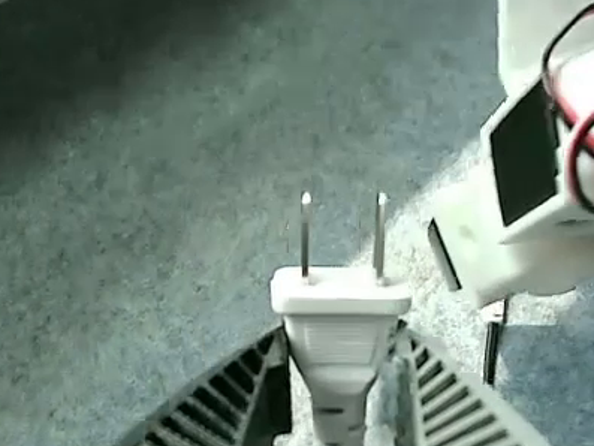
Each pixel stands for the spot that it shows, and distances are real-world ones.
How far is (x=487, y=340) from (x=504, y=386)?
0.076 feet

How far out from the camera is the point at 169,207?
35.2 centimetres

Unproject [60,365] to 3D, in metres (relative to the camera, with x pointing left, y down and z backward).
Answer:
(0.105, 0.064, -0.306)

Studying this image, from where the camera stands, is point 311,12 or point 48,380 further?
point 311,12

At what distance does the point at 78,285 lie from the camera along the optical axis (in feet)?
1.074

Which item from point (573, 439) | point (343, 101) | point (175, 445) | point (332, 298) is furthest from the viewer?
point (343, 101)

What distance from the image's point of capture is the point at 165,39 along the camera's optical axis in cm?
41.2

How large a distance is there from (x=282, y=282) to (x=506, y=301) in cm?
22.8

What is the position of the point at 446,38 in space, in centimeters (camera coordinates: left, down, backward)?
(-9.3, -11.5, -42.1)

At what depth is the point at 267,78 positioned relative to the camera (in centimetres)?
39.9

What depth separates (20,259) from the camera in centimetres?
33.4

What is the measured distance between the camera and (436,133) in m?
0.382

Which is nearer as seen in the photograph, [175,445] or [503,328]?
[175,445]

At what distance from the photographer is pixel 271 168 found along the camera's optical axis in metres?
0.367

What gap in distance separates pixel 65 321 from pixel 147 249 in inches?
2.00

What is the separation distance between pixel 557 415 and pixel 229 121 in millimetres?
228

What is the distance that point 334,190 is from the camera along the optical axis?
0.360 meters
